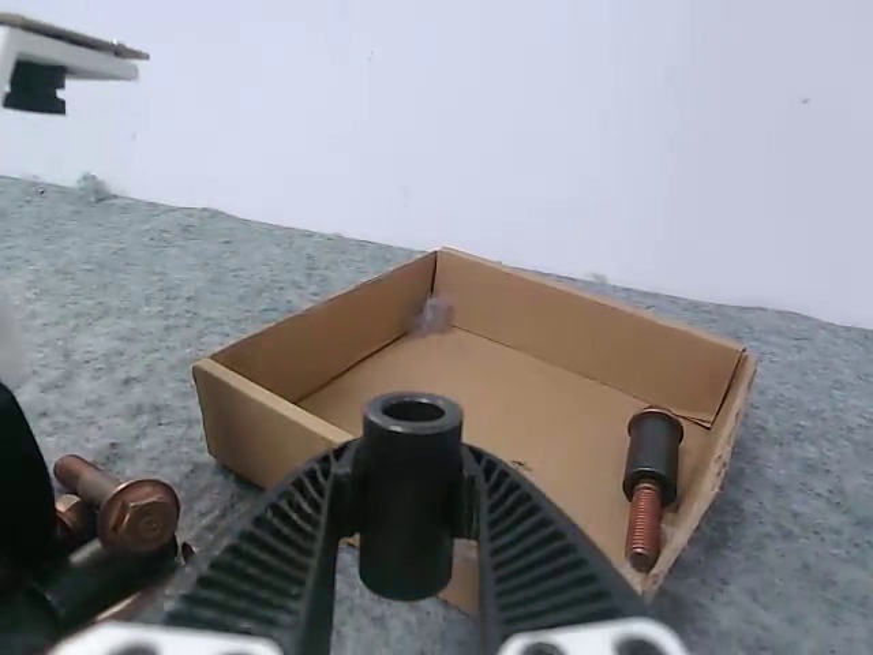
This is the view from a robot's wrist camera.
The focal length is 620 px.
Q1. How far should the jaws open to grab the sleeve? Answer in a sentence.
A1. It measures about 1.9 cm.

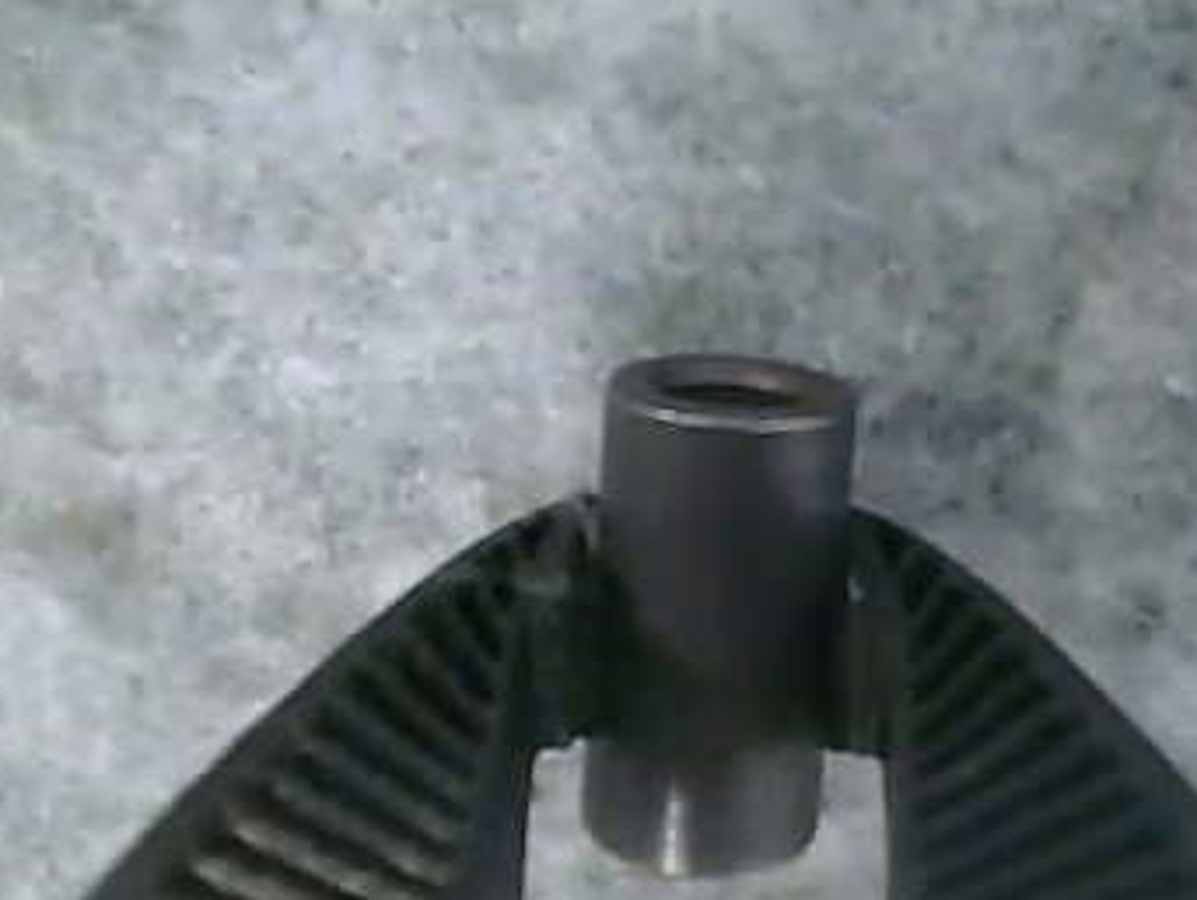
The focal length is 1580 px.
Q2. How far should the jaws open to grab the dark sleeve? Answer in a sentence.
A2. It measures about 1.6 cm.

